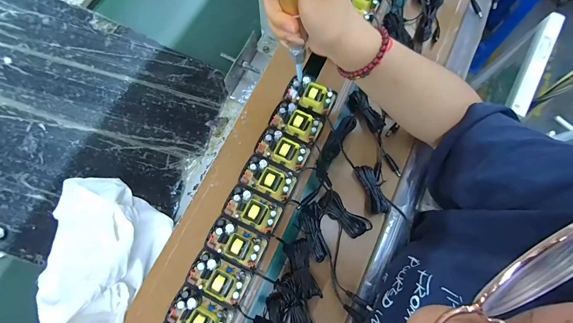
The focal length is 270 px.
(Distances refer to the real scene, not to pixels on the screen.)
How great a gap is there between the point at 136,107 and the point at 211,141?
130mm

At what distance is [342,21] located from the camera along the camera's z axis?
22.3 centimetres

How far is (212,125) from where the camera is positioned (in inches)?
16.53

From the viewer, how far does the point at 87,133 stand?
40.5 centimetres

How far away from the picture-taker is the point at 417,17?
0.488 m

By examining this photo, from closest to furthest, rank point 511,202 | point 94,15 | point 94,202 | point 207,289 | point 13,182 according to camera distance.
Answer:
point 511,202 → point 207,289 → point 94,202 → point 13,182 → point 94,15

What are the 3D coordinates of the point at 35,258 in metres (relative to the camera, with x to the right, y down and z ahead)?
(-0.336, 0.130, 0.359)

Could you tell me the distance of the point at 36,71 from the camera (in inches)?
16.90

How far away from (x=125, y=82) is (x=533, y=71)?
0.703 metres

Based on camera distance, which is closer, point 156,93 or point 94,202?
point 94,202

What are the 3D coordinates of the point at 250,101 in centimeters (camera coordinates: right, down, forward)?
(-5.1, -8.5, 38.0)

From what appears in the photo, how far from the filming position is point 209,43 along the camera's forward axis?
1.483 feet

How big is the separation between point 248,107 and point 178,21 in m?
0.230

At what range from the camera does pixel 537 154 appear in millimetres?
234

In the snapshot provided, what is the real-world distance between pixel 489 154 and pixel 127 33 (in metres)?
0.552

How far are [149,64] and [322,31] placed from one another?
33.5cm

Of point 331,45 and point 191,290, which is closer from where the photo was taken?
point 331,45

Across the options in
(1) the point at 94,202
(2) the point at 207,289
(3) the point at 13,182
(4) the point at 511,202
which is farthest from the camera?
(3) the point at 13,182

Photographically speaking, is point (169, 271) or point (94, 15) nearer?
point (169, 271)

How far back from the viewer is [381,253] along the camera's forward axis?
0.358 metres

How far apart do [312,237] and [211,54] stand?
33.4 cm

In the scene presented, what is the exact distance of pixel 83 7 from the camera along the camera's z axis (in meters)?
0.475

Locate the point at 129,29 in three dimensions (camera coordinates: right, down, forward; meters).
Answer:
(-0.269, -0.226, 0.462)
